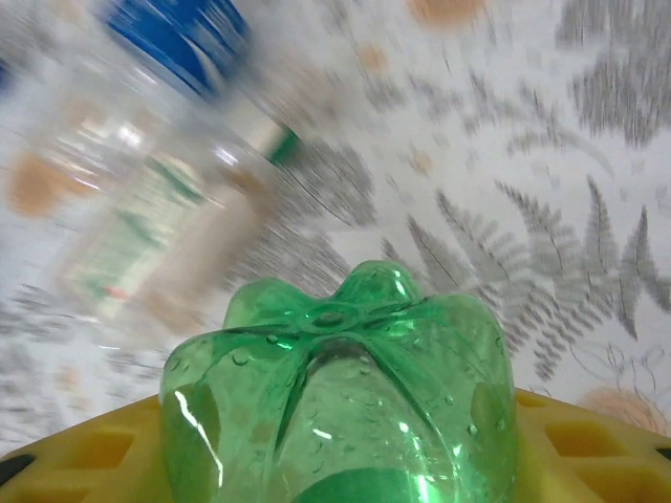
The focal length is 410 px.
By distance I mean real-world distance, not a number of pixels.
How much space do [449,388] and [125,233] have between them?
243 mm

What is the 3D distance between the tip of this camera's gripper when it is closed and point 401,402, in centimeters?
3.7

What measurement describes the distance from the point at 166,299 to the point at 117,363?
50 millimetres

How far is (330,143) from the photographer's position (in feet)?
0.751

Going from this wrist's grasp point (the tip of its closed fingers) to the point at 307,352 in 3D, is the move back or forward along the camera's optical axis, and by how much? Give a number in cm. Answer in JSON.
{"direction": "back", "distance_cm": 2.9}

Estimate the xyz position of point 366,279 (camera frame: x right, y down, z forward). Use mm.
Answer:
(6, 6, 87)

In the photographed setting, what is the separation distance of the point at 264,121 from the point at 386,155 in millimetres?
68

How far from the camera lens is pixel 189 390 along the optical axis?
2.52 inches

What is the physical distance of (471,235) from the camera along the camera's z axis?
209 mm

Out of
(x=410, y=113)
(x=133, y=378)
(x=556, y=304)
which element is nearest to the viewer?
(x=556, y=304)

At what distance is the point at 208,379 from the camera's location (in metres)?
0.064

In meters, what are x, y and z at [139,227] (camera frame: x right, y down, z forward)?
(-0.122, -0.014, 0.249)

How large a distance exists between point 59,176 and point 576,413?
1.008ft

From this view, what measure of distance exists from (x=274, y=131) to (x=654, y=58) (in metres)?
0.193

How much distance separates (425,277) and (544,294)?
58 mm

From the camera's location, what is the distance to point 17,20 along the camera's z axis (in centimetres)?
28.4

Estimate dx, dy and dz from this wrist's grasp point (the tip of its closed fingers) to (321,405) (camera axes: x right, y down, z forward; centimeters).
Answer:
(-0.4, -1.3, -3.3)

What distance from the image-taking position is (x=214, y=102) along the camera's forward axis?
24.5cm

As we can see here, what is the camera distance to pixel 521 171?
206 mm

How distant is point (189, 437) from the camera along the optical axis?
6.2cm

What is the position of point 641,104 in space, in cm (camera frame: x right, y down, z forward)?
(14.8, -7.2, 19.7)

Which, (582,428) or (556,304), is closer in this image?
(582,428)

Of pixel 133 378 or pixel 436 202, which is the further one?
pixel 133 378

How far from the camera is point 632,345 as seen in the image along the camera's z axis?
7.45 inches

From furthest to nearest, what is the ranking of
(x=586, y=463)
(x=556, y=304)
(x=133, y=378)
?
1. (x=133, y=378)
2. (x=556, y=304)
3. (x=586, y=463)

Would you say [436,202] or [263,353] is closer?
[263,353]

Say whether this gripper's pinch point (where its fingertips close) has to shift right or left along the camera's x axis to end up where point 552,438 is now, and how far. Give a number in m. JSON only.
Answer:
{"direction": "right", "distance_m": 0.035}
